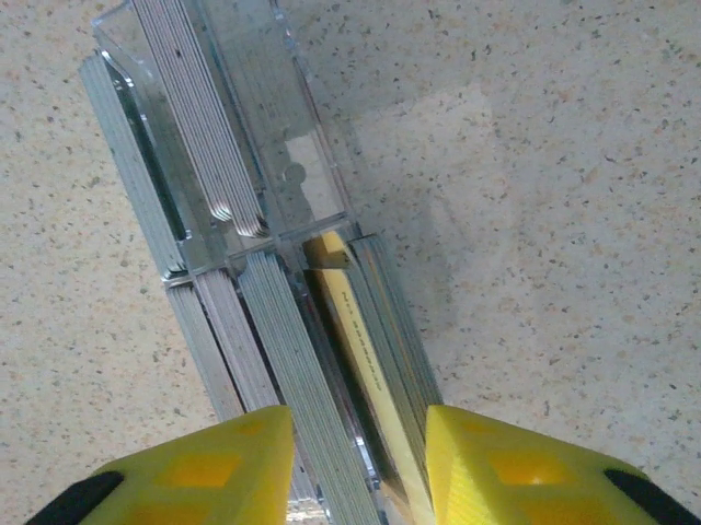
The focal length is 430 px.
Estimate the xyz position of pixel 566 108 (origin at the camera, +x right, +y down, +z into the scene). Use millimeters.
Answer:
(96, -71, 190)

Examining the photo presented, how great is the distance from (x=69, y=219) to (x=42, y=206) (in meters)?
0.02

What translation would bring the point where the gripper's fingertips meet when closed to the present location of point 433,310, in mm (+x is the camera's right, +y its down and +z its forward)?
(38, -14, 116)

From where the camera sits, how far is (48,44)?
21.1 centimetres

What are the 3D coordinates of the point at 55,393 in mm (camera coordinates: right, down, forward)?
(-166, 71, 238)

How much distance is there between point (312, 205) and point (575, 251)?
0.12m

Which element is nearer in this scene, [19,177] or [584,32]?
[584,32]

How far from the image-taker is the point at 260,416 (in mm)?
83

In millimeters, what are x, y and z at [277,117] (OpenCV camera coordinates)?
(-36, -71, 204)

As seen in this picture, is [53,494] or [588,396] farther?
[53,494]

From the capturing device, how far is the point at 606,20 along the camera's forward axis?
0.18 m

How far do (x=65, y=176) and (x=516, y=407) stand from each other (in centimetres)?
25.8

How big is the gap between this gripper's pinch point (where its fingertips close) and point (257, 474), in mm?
32

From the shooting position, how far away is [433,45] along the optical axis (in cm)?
19.3

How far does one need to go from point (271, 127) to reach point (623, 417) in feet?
0.72

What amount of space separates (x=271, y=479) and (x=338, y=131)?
0.16m

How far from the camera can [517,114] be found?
193 mm

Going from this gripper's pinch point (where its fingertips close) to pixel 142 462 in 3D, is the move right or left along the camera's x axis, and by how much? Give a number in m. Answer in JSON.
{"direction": "left", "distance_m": 0.034}

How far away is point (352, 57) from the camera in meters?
0.20

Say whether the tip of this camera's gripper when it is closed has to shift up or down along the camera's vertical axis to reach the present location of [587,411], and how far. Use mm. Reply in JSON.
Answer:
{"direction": "down", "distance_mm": 36}

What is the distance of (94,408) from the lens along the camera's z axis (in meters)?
0.24

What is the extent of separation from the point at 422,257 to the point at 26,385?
0.23 meters

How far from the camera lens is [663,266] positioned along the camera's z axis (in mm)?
195

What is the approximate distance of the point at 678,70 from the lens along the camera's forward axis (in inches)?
7.22

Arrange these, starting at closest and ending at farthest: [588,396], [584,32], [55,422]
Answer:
[584,32], [588,396], [55,422]

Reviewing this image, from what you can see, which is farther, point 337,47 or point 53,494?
point 53,494

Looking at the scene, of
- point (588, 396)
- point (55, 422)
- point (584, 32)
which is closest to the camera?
point (584, 32)
